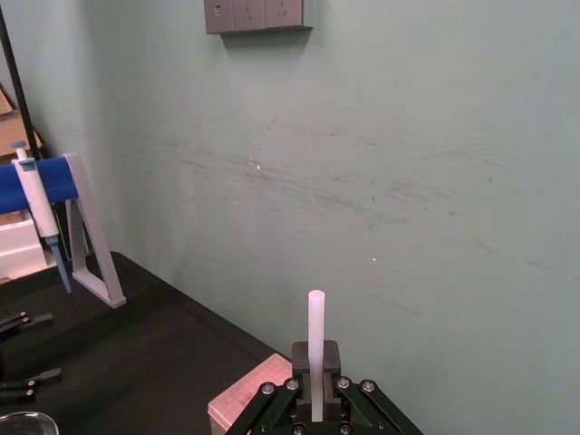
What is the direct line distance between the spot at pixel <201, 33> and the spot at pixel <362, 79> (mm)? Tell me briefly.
Somewhere around 449 mm.
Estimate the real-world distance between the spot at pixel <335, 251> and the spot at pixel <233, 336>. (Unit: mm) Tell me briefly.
Straight line: 300 mm.
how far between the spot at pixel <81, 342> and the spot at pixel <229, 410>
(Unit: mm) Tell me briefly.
About 324 mm apart.
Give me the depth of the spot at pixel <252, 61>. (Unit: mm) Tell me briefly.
Somewhere near 777 mm.
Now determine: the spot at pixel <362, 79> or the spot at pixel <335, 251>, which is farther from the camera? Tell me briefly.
Looks like the spot at pixel <335, 251>.
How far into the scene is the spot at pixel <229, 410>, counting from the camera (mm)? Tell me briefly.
The camera is 406 mm from the spot at pixel <229, 410>.
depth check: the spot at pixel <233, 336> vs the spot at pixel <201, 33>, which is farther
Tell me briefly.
That's the spot at pixel <201, 33>.
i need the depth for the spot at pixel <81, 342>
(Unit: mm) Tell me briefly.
Depth: 578 mm.
